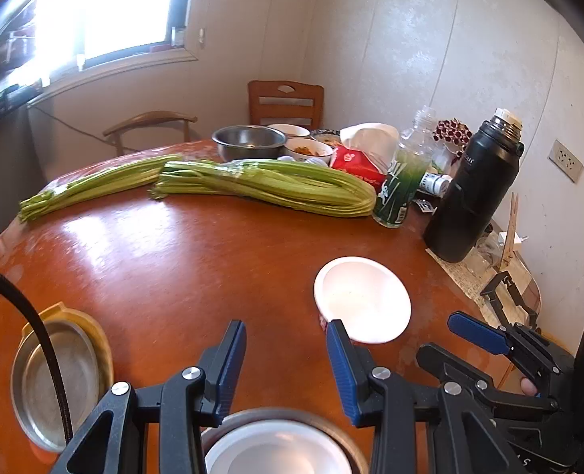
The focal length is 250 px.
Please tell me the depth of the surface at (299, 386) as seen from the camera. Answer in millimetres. 210mm from the camera.
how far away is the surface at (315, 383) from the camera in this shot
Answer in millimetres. Its depth is about 214mm.
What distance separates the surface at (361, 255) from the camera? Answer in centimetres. 36.7cm, roughly.
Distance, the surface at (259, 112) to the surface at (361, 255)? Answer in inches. That's roughly 38.6in.
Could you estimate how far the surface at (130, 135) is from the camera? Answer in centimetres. Maybe 99.3cm.
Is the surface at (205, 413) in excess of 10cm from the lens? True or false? false
